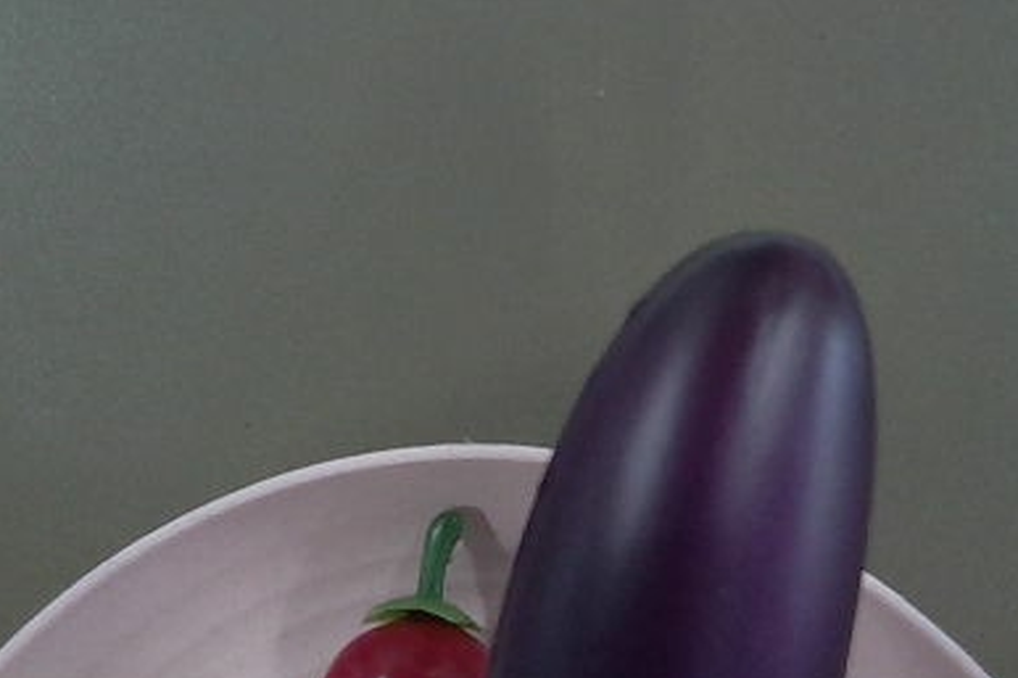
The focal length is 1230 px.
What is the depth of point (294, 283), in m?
0.257
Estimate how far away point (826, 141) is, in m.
0.251
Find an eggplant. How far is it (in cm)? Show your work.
Location: (665, 671)
Edge pixels: (509, 586), (850, 626)
Apparent size = √((850 - 509)² + (626 - 586)²) = 343 px
Real size ≈ 3.4 cm
Distance from the camera = focal length · real size / apparent size = 1230 · 3.4 / 343 = 12.2 cm
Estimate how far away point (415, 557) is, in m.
0.224
